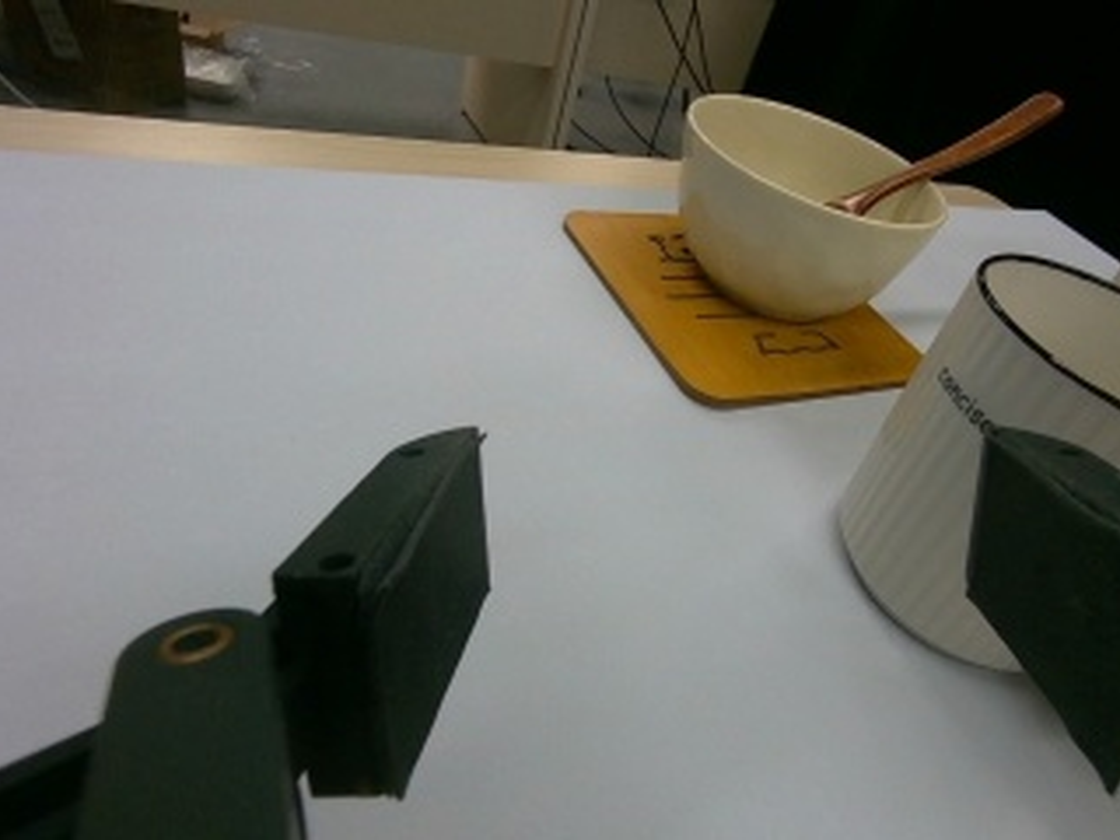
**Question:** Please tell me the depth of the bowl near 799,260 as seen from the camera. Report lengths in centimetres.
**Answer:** 30.0 centimeters

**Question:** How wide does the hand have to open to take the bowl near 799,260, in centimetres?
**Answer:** 9.9 centimeters

